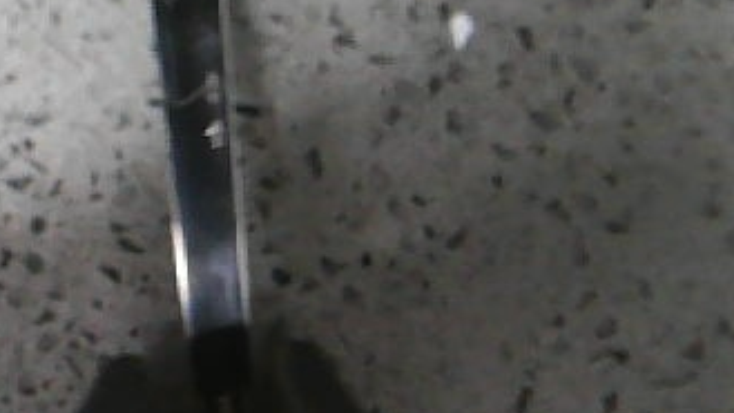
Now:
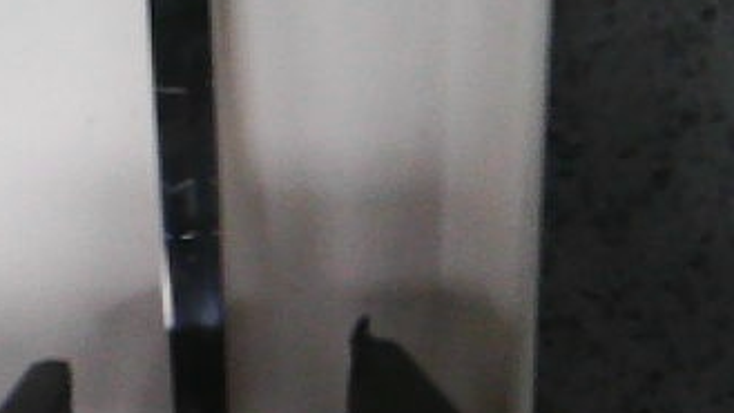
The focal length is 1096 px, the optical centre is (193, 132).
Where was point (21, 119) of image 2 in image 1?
out of view
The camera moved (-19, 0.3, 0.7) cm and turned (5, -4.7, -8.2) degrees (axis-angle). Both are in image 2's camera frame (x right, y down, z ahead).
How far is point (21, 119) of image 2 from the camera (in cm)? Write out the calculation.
Same point in image 1: out of view, so can't triangulate
Depth ~ 13.2 cm
